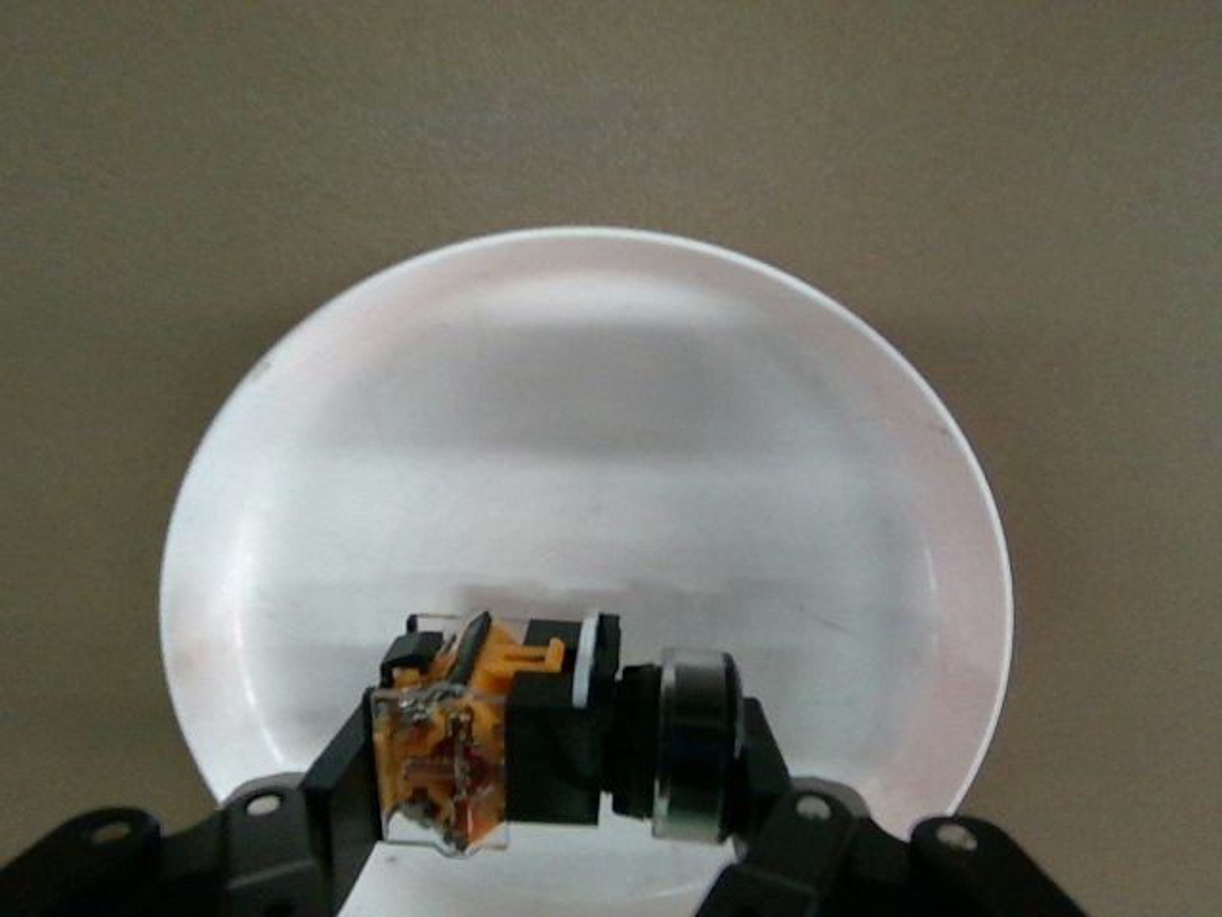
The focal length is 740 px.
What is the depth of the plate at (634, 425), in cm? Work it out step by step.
Real size ~ 17.1 cm
Opposite edges: (177, 500), (1003, 544)
Size in the image = sqrt((1003 - 177)**2 + (544 - 500)**2) = 827 px
Distance = focal length * real size / size in the image = 740 * 17.1 / 827 = 15.3 cm
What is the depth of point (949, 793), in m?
0.168
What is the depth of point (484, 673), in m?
0.136
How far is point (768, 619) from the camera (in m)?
0.179
